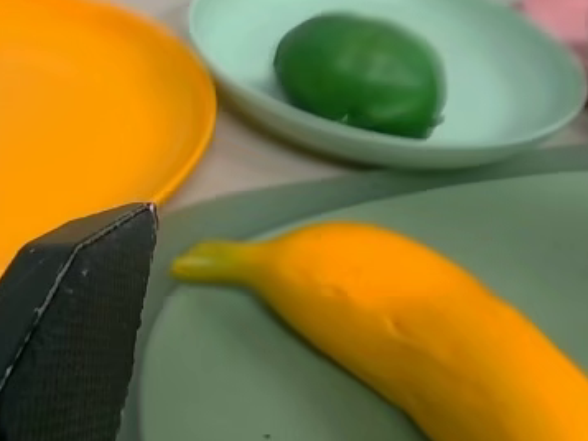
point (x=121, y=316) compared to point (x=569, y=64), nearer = Point (x=121, y=316)
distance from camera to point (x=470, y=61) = 35.7 centimetres
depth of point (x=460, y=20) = 38.3 centimetres
